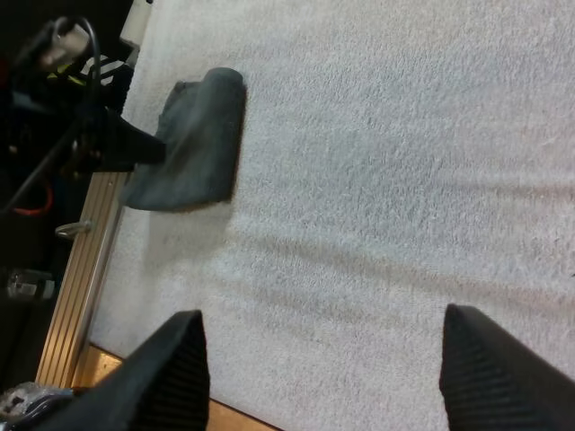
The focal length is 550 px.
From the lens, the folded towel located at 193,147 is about 57.3 centimetres away.
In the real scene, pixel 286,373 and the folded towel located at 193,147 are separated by 25.7 centimetres, point to point.
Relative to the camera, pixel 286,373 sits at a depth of 44.9 centimetres.
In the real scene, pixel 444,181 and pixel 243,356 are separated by 23.5 centimetres, point to point.
